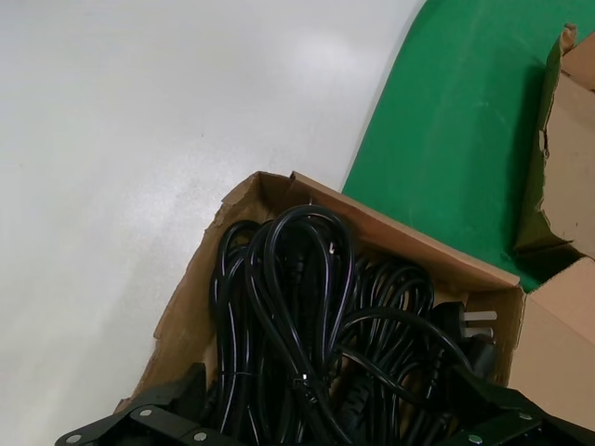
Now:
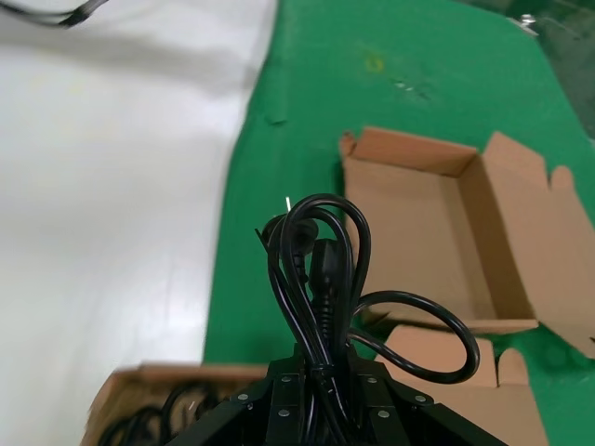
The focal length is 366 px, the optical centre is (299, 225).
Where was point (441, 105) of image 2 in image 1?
out of view
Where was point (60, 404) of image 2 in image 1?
[183, 190]
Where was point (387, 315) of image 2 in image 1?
[570, 242]
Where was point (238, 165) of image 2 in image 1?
[427, 23]
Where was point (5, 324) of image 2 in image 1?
[147, 88]
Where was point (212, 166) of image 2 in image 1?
[396, 15]
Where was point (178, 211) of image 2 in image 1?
[348, 46]
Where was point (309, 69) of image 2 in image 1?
out of view
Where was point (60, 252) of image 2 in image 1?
[217, 38]
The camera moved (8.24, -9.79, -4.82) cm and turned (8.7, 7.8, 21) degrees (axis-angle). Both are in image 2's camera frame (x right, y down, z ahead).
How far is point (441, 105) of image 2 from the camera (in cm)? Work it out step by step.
Same point in image 1: out of view, so can't triangulate
Depth by eye: about 63.2 cm
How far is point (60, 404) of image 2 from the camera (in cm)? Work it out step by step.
Same point in image 1: (183, 190)
Lens distortion: small
With the camera's turn undone = (183, 190) rotated by (-8.7, -7.8, -21) degrees = (131, 300)
Shift in y = 300 - 404 = -104 px
Pixels from centre = 300 - 225 = 75 px
Depth = (focal length * move down - pixels from centre * move ahead) / shift = (366 * (-9.79) - 75 * (-4.82)) / (-104) = (-3583.14 - (-361.5)) / (-104) = -3221.64 / (-104) = 31.0 cm
